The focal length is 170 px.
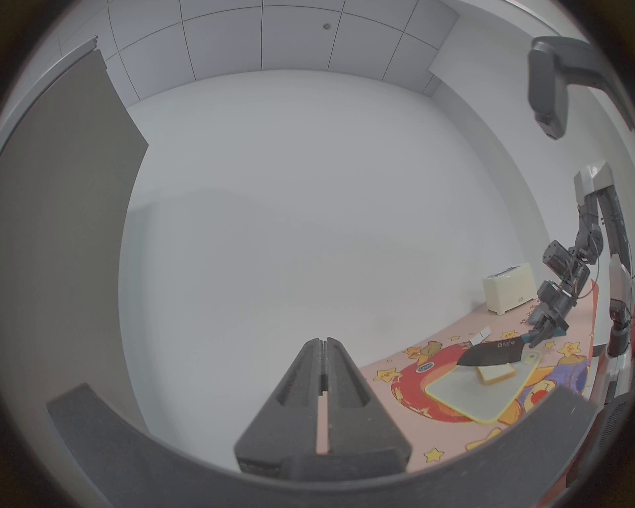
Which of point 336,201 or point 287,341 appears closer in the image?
point 287,341

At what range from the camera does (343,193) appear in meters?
0.558

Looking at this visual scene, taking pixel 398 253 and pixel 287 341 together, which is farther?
pixel 398 253

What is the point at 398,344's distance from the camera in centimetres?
52.8

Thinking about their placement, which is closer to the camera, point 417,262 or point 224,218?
point 224,218

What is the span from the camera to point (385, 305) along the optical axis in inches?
22.09

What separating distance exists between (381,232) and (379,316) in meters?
0.288

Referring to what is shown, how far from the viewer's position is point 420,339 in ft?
1.816

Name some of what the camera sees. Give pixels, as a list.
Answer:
- cream toaster [509, 288]

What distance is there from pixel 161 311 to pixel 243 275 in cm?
27.7

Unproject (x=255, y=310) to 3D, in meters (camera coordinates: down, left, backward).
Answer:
(0.164, 0.175, -0.461)

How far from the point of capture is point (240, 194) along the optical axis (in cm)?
47.9

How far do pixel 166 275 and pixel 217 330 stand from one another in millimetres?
226

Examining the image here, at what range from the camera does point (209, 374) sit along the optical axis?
0.368 metres

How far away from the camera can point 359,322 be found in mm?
521

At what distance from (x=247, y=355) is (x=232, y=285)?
0.663 feet

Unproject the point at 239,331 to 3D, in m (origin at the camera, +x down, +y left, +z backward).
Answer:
(0.220, 0.217, -0.430)

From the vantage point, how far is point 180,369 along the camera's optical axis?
34.7 centimetres
